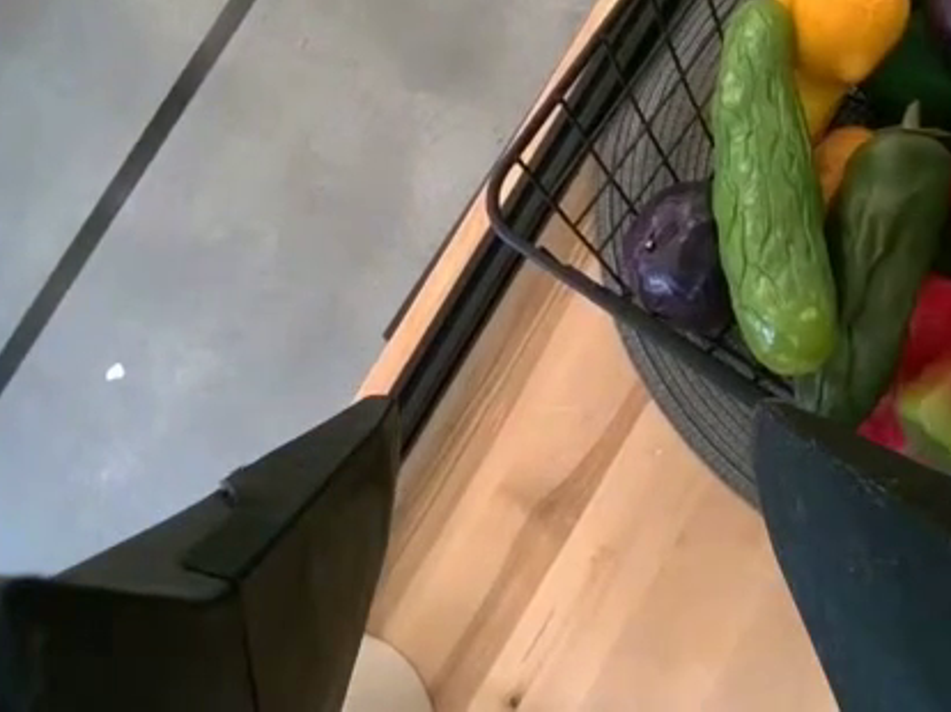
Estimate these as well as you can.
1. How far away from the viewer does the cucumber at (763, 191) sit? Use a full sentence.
Along the camera's viewing axis, the cucumber at (763, 191) is 0.282 meters out.
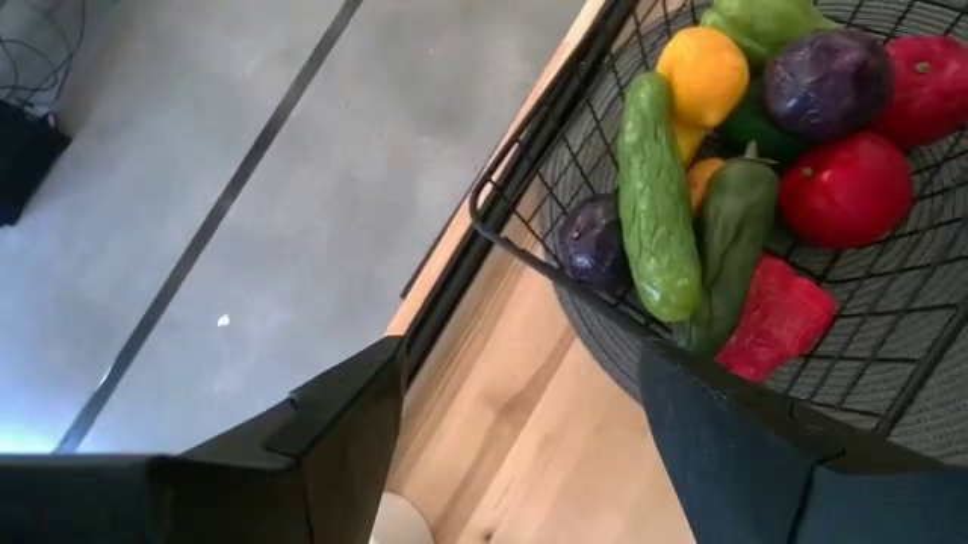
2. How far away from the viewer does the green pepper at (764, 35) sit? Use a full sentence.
Along the camera's viewing axis, the green pepper at (764, 35) is 0.314 meters out.
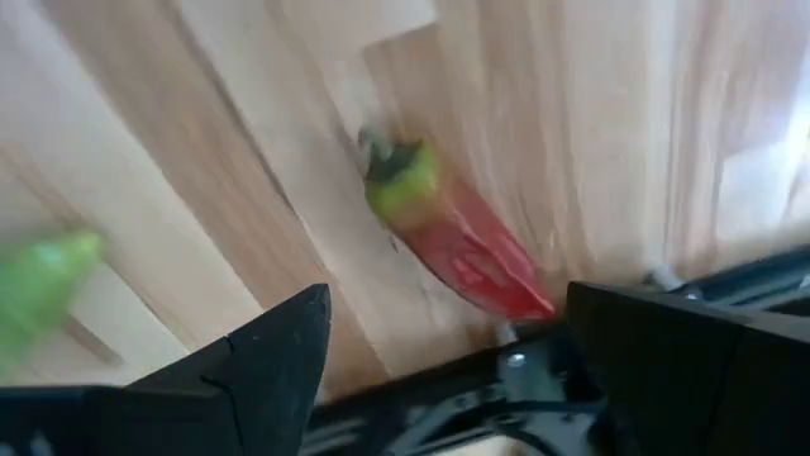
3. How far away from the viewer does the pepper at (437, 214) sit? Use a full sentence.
Along the camera's viewing axis, the pepper at (437, 214) is 0.171 meters out.
